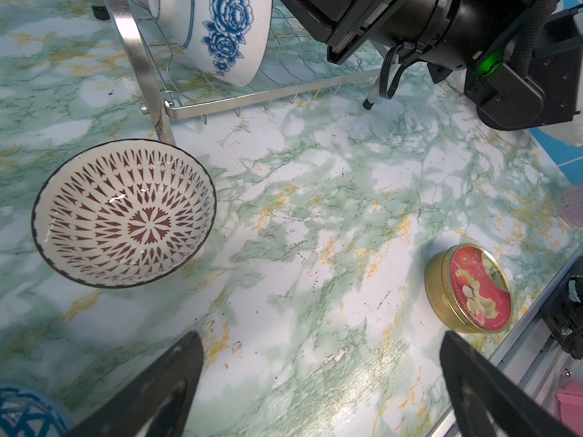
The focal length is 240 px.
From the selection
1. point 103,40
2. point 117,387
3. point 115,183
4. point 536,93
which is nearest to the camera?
point 536,93

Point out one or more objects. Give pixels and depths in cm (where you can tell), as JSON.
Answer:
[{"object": "marble-print table", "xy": [333, 197], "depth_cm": 32.0}, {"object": "blue-netted bowl", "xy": [1, 409]}, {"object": "brown-patterned bowl", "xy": [124, 217], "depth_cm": 23.7}]

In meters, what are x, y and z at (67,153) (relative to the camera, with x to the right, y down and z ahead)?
(-0.217, -0.060, 0.261)

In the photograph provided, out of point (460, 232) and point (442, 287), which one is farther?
point (460, 232)

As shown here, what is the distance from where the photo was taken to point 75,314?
0.22 metres

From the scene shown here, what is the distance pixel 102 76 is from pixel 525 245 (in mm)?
656

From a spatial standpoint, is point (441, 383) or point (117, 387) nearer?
point (117, 387)

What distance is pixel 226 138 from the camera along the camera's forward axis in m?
0.31

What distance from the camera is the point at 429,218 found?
0.35 metres

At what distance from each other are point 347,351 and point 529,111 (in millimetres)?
254

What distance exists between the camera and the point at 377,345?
26.3 centimetres

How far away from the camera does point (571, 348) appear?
309mm

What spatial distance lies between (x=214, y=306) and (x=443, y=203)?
0.35 meters

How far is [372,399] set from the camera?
0.798 ft

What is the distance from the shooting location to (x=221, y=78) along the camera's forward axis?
198 mm

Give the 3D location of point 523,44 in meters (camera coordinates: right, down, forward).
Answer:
(0.165, -0.116, 0.152)

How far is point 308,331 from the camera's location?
252 millimetres

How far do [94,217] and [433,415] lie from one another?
36.8 centimetres
